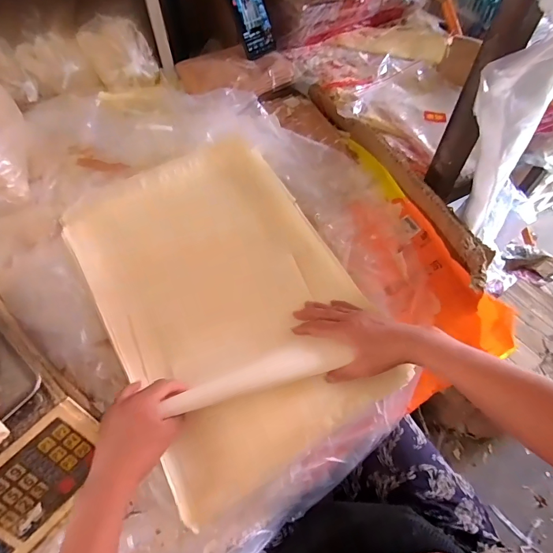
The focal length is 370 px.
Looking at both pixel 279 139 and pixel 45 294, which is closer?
pixel 45 294

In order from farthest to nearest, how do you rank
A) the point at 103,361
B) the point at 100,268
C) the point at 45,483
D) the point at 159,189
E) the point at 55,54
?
1. the point at 55,54
2. the point at 159,189
3. the point at 100,268
4. the point at 103,361
5. the point at 45,483

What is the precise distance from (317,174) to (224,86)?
32.1 centimetres

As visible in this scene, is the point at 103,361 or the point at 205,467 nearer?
the point at 205,467

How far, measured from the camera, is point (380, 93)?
0.733m

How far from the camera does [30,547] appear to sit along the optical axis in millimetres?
393

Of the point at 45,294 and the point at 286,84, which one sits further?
the point at 286,84

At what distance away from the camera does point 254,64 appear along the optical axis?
80.4 cm

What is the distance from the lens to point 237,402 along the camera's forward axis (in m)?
0.459

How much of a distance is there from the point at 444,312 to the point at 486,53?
0.355m

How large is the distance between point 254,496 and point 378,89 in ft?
2.426

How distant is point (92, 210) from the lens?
0.610m

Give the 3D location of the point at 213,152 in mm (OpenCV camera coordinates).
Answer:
(-112, -221, 668)

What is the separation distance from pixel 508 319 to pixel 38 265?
0.688m

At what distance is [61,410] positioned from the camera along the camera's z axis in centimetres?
41.0

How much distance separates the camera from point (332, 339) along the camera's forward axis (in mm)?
458

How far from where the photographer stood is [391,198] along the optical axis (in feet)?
2.199

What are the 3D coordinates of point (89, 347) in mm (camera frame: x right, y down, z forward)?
(-251, 97, 502)

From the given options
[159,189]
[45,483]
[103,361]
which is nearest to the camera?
[45,483]

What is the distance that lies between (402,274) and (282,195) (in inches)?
9.14

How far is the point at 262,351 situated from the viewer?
19.32 inches

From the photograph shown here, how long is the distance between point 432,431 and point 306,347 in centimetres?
66.0

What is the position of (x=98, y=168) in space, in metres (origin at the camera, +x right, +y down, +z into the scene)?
(-0.320, -0.195, 0.684)
